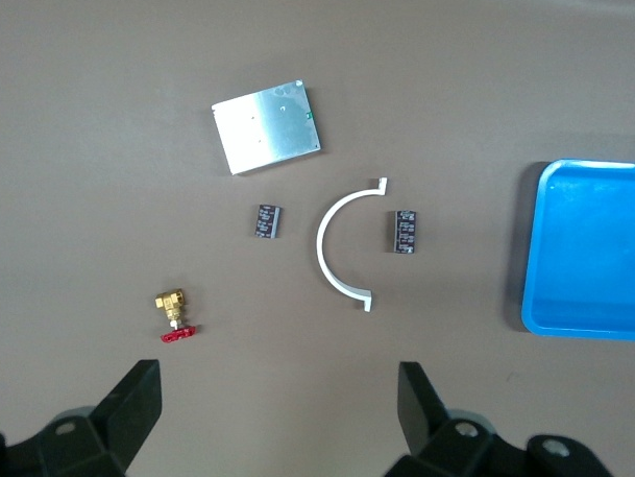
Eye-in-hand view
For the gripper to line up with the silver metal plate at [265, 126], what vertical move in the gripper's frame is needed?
0.171 metres up in the wrist view.
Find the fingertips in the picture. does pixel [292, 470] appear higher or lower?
Pixel [292, 470] is lower in the picture.
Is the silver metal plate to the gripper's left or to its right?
Left!
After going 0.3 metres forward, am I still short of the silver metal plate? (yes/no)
Yes
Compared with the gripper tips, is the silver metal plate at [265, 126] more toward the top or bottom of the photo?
The silver metal plate at [265, 126] is closer to the top edge than the gripper tips.
